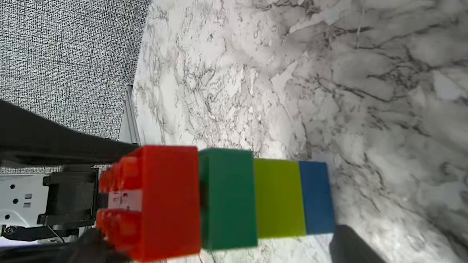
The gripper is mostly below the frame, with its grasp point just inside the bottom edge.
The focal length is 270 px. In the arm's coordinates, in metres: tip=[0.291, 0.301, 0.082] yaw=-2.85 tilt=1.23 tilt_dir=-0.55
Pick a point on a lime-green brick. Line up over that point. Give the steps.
Lime-green brick: at (277, 174)
Spot straight below the gripper: (216, 246)
Offset right in the image ≈ -0.009 m, after correcting for the viewing angle (in raw pixels, the point is right of the landing spot)
Offset up in the image ≈ 0.023 m
Image right, in the arm's axes = (cos(yaw), sin(yaw)) = (cos(-2.85), sin(-2.85)) = (-0.958, -0.287)
Image up, in the arm's axes = (-sin(yaw), cos(yaw)) = (0.287, -0.958)
Move = offset right × image right + offset up × image up = -0.009 × (-0.958, -0.287) + 0.023 × (0.287, -0.958) = (0.015, -0.019) m
Target = tip + move = (0.291, 0.301) + (0.015, -0.019) = (0.306, 0.282) m
Distance to move = √(0.015² + (-0.019)²) = 0.024 m
Lined up to begin with (within 0.02 m)? 0.024 ≥ 0.02, so no
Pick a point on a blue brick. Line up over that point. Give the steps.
Blue brick: at (315, 181)
Spot straight below the gripper: (216, 246)
Offset right in the image ≈ -0.008 m, after correcting for the viewing angle (in raw pixels, the point is right of the landing spot)
Offset up in the image ≈ 0.021 m
Image right, in the arm's axes = (cos(yaw), sin(yaw)) = (cos(-2.85), sin(-2.85)) = (-0.958, -0.287)
Image up, in the arm's axes = (-sin(yaw), cos(yaw)) = (0.287, -0.958)
Move = offset right × image right + offset up × image up = -0.008 × (-0.958, -0.287) + 0.021 × (0.287, -0.958) = (0.014, -0.018) m
Target = tip + move = (0.291, 0.301) + (0.014, -0.018) = (0.305, 0.283) m
Distance to move = √(0.014² + (-0.018)²) = 0.023 m
Lined up to begin with (within 0.02 m)? 0.023 ≥ 0.02, so no
